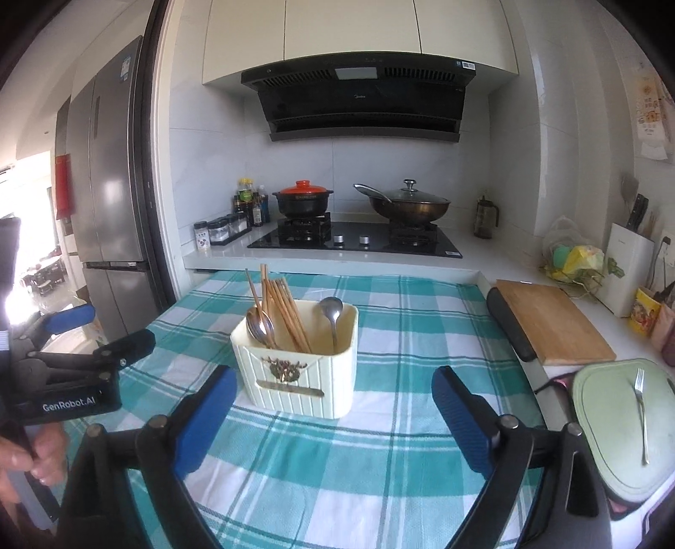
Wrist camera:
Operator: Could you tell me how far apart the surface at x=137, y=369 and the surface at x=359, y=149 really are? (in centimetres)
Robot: ~121.2 centimetres
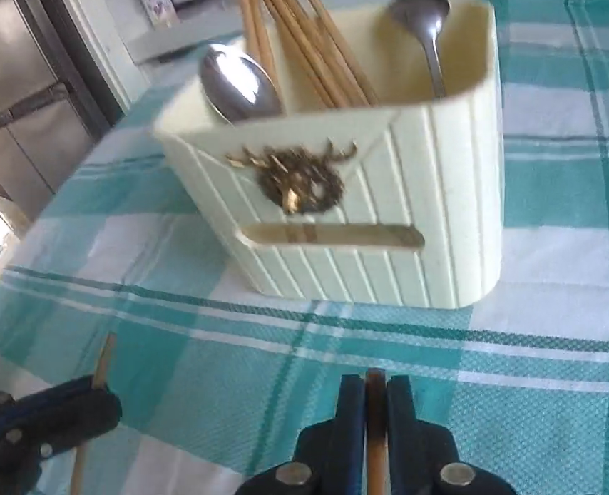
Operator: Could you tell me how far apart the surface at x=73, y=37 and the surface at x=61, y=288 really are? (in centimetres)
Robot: ~60.6 centimetres
